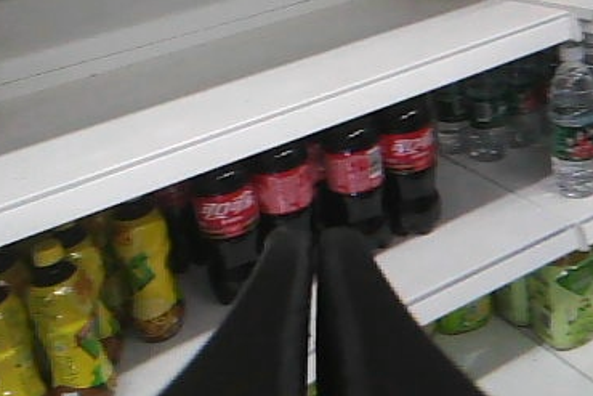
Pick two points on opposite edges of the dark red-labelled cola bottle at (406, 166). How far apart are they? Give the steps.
True size ~ 6.8 cm
Endpoints: (385, 168), (435, 164)
Apparent size = sqrt((435 - 385)**2 + (168 - 164)**2) = 50 px
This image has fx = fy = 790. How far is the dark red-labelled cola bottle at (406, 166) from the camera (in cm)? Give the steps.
Depth = focal length * true size / apparent size = 790 * 6.8 / 50 = 107.4 cm
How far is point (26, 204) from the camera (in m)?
0.706
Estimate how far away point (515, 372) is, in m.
1.186
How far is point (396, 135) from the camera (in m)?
1.041
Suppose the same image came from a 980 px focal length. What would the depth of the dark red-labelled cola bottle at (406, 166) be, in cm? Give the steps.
Depth = focal length * true size / apparent size = 980 * 6.8 / 50 = 133.3 cm
